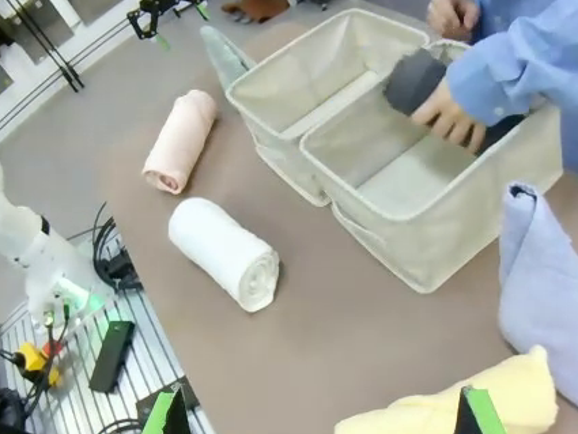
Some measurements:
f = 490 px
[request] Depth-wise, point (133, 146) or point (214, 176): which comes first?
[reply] Point (214, 176).
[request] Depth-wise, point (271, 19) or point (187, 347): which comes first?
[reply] Point (187, 347).
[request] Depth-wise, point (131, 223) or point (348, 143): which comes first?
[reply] Point (348, 143).
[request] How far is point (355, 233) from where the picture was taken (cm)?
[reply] About 66.5 cm.
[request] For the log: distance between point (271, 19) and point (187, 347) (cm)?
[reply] About 297.3 cm.
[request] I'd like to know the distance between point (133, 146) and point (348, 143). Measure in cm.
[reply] About 59.5 cm.
